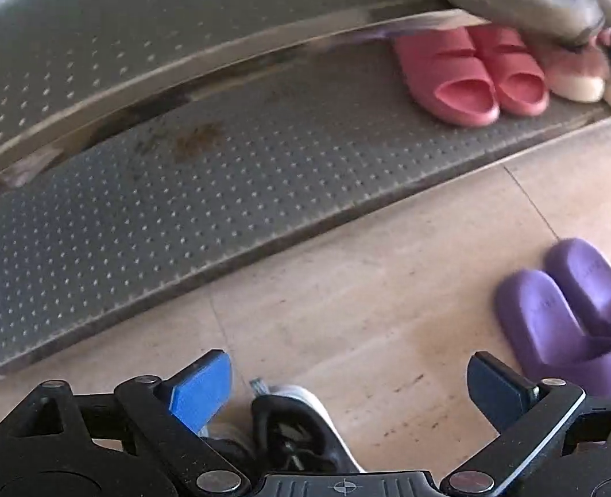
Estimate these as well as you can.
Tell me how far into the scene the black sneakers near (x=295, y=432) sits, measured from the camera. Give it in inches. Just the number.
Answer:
14.7
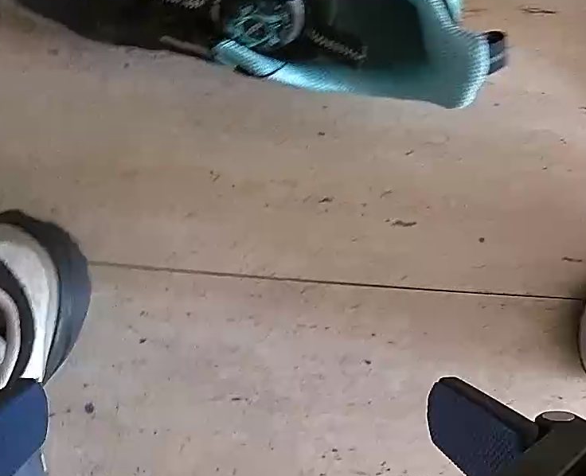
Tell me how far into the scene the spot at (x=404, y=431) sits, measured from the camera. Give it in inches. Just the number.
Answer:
13.8
